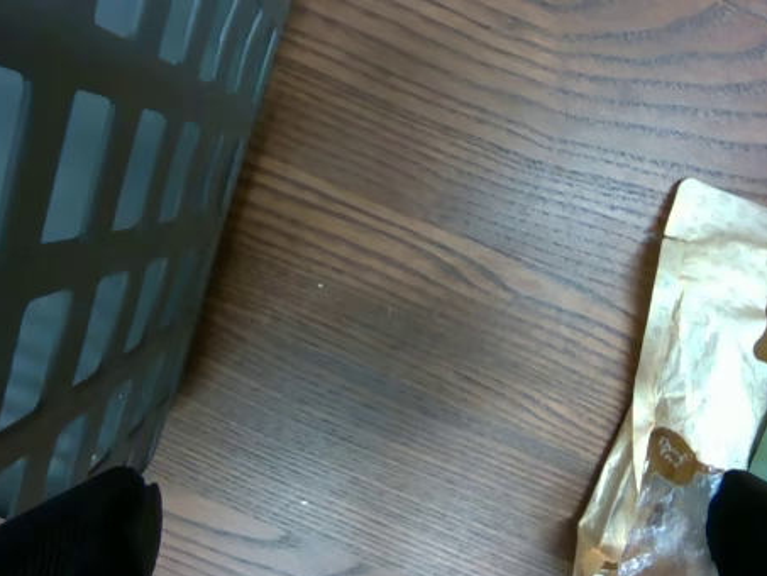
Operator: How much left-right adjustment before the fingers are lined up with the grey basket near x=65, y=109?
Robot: 6.4 centimeters to the left or so.
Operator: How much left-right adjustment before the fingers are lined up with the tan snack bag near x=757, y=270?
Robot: 13.5 centimeters to the right or so.
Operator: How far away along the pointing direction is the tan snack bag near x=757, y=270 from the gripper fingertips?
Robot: Roughly 12.9 centimeters ahead of the tips.
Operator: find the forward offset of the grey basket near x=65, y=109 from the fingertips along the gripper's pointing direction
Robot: About 3.6 centimeters along the axis.
